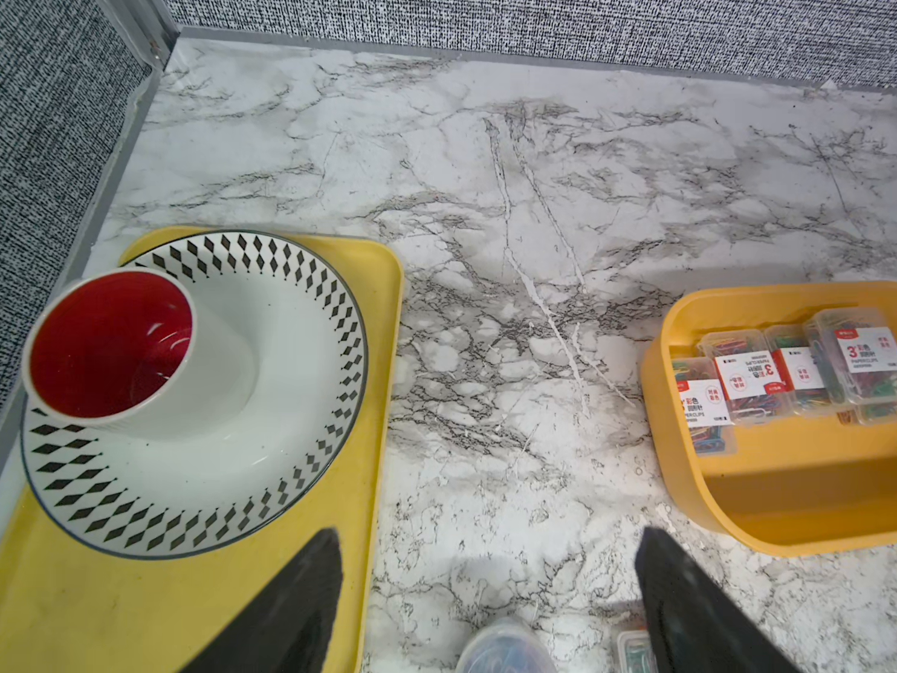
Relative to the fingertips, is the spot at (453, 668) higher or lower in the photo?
Lower

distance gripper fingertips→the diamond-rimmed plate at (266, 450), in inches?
9.2 in

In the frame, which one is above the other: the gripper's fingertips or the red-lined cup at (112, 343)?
The red-lined cup at (112, 343)

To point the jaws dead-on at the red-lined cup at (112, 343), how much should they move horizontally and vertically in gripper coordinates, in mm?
Left by 223 mm, then down by 34 mm

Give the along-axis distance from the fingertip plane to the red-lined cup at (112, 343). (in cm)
14.8 cm

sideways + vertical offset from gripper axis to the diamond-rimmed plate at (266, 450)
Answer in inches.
Left by 5.8 in, then down by 4.3 in

